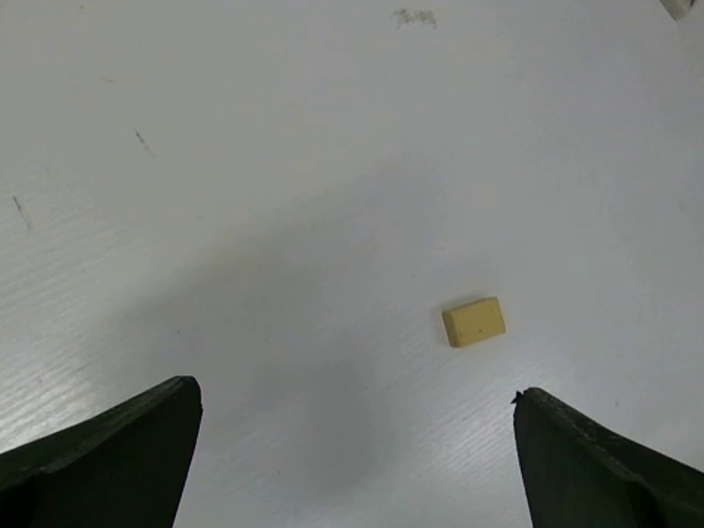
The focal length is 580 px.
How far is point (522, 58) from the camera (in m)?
0.365
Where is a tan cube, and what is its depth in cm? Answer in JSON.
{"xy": [476, 321], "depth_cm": 33.5}
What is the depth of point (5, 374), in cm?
25.8
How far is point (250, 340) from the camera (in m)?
0.299
